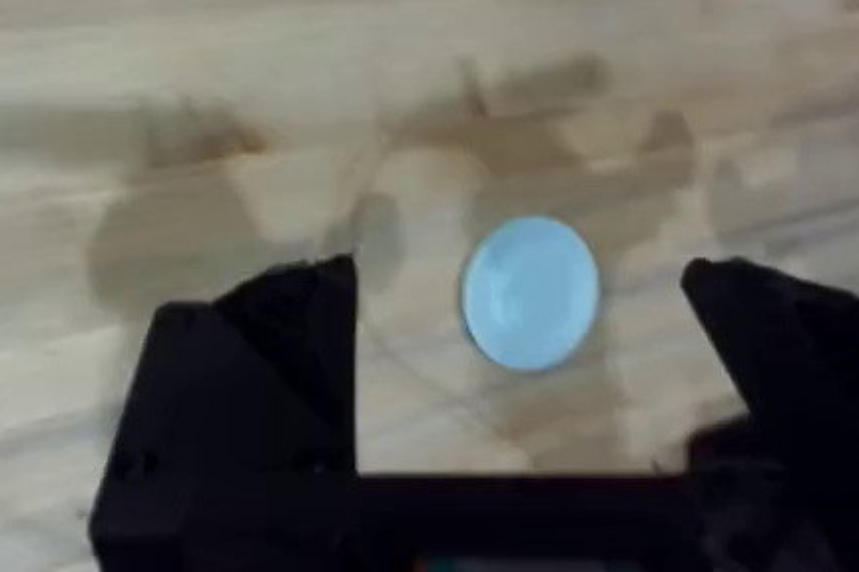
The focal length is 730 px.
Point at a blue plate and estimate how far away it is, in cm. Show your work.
Location: (529, 293)
Edges: (531, 218), (531, 369)
Size in the image = 369 − 218 = 151 px
Actual size ≈ 11.2 cm
Depth = focal length × actual size ÷ size in the image = 730 × 11.2 ÷ 151 = 54.1 cm
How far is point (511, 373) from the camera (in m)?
0.542
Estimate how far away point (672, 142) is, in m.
0.586
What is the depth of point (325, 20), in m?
0.481
